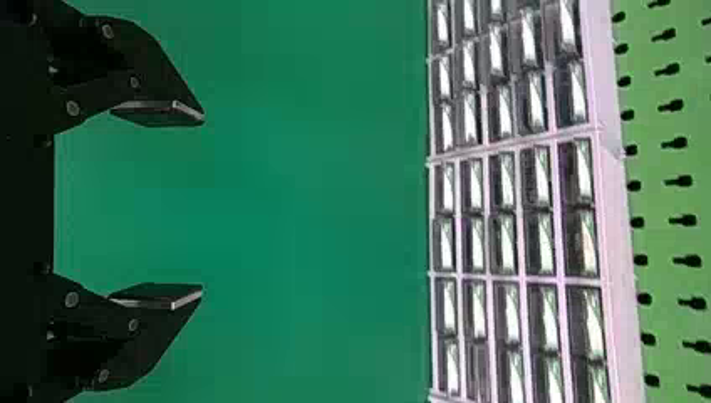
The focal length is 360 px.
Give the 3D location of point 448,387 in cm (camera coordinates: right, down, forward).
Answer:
(12.2, 24.3, 48.0)

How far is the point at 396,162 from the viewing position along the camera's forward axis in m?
0.503

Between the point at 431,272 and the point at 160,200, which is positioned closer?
the point at 160,200

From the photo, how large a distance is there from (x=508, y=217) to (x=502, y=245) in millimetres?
36

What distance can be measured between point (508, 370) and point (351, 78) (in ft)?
1.324

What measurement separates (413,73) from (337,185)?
9.20 inches

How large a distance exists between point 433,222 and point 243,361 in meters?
0.303

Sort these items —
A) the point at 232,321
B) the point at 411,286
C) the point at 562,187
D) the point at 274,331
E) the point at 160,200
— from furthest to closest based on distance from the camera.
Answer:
1. the point at 411,286
2. the point at 562,187
3. the point at 274,331
4. the point at 232,321
5. the point at 160,200

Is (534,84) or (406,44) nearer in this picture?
(534,84)

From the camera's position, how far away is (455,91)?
514mm

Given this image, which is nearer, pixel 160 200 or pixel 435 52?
pixel 160 200

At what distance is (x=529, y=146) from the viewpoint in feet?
1.434

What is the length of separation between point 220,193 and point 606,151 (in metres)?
0.423

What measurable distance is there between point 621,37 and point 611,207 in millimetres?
279

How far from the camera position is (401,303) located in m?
0.485

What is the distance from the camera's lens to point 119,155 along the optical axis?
0.293m

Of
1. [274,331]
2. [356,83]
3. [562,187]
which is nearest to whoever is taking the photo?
[274,331]

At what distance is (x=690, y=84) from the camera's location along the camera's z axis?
0.455 metres

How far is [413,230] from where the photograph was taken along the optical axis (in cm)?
51.2

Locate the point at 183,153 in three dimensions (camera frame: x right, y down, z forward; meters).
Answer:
(-0.155, -0.046, 0.322)

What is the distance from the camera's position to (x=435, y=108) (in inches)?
21.38

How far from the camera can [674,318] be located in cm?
44.2

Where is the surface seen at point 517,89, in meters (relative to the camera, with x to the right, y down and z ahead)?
(0.200, -0.144, 0.451)
